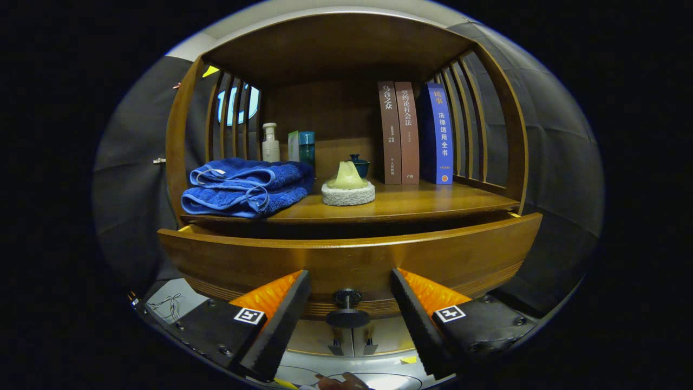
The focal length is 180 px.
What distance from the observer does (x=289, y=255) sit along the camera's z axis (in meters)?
0.126

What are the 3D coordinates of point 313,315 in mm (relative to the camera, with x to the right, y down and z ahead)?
(-37, 127, 137)

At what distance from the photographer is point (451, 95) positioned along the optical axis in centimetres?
30.6

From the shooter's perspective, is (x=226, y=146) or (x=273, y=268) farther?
(x=226, y=146)

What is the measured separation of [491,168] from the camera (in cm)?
64.1

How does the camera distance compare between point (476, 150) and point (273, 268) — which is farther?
point (476, 150)

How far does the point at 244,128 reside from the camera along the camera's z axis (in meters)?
0.364

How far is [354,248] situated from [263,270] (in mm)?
83

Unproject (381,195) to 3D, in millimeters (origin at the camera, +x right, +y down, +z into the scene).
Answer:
(46, -11, 265)

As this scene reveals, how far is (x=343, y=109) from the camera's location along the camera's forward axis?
0.456 m

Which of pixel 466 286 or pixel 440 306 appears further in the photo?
pixel 466 286

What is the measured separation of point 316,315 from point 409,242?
120 mm

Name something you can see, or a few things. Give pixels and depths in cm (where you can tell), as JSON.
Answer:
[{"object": "dark pot", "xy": [359, 166]}, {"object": "bottle", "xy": [269, 143], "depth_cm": 37.3}, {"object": "wooden drawer", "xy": [352, 254], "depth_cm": 12.6}, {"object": "countertop", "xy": [411, 203], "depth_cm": 21.6}, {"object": "small dark round knob", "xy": [347, 298], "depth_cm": 12.4}]

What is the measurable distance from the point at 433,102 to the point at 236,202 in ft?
1.340

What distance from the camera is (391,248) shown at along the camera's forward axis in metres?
0.126

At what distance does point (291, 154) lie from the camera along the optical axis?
0.399 meters

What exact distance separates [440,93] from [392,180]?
258 millimetres

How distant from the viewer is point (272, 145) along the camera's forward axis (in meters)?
0.377
